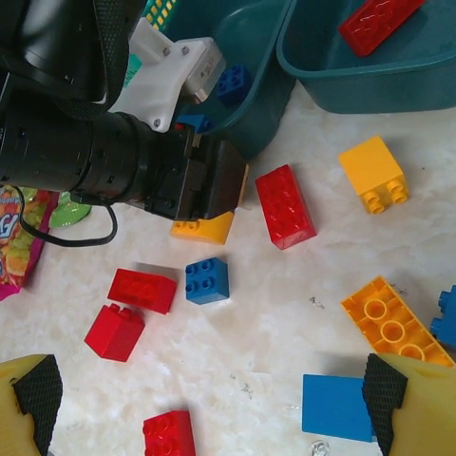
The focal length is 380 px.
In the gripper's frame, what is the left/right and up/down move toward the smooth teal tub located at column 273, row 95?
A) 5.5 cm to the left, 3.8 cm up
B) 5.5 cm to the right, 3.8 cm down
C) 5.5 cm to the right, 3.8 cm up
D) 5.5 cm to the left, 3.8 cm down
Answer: C)
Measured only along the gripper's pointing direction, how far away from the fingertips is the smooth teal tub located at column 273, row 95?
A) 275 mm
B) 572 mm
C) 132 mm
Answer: A)
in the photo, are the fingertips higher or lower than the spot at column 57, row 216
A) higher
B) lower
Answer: B)
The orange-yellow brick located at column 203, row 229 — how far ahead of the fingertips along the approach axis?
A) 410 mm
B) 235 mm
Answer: B)
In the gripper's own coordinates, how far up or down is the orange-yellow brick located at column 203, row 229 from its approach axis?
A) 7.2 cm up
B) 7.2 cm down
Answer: B)
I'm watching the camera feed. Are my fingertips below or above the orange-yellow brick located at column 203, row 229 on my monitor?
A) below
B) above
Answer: A)
